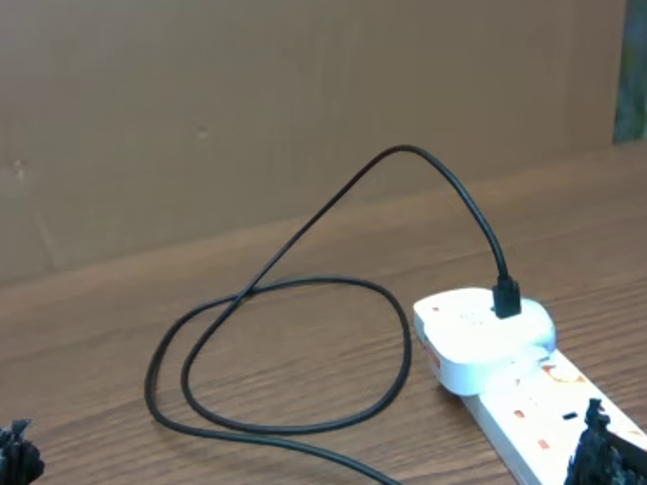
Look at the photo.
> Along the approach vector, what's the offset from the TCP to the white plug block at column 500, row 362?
about 18.2 cm
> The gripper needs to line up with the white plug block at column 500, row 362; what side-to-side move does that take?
right by 10.8 cm
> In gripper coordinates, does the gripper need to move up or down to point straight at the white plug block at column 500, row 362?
down
